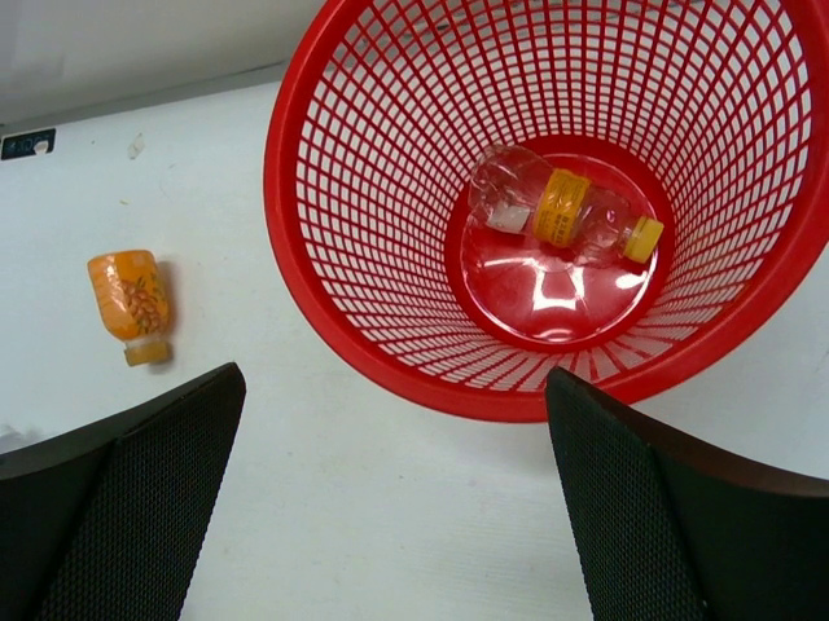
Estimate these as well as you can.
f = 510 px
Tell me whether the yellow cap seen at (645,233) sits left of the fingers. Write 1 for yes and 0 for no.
0
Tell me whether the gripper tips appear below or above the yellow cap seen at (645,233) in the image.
Below.
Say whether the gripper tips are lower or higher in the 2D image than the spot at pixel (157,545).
Higher.
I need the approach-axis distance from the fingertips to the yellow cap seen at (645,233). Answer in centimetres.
19 cm.
